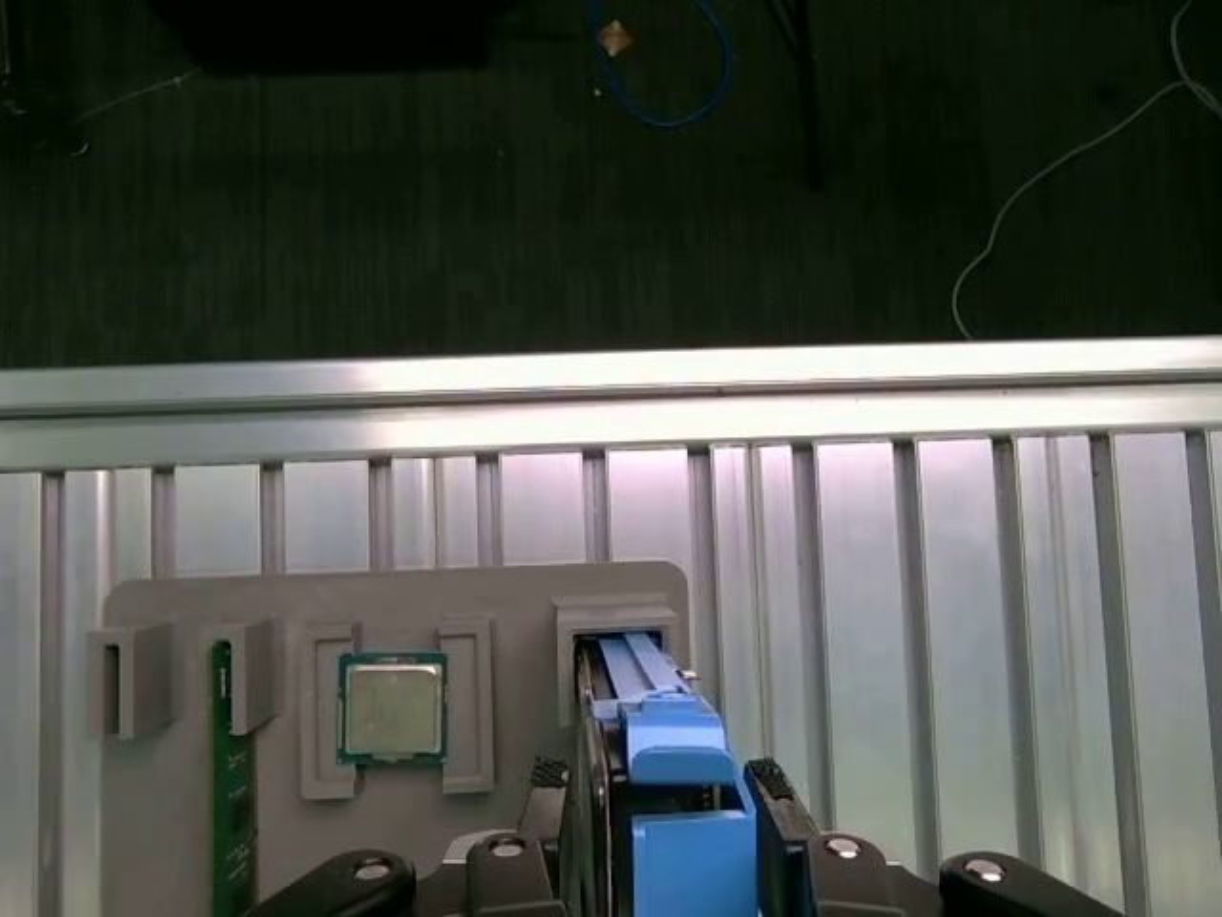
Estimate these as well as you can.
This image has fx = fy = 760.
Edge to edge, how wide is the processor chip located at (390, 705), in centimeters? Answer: 3.6 cm
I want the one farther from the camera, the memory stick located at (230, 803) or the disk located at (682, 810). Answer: the memory stick
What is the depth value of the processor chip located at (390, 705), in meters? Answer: 0.254 m
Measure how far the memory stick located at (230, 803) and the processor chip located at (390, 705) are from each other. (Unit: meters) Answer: 0.059 m
